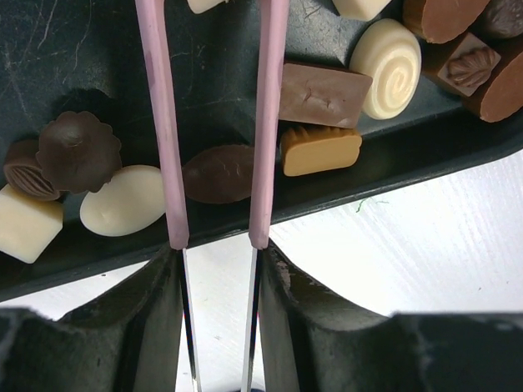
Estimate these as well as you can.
If you push the white square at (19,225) sideways from its right side, as seen from the camera, does it move toward the gripper or away from the gripper?

away from the gripper

Is there more horizontal room between the white square and the right edge of the photo than between it and the left edge?

yes

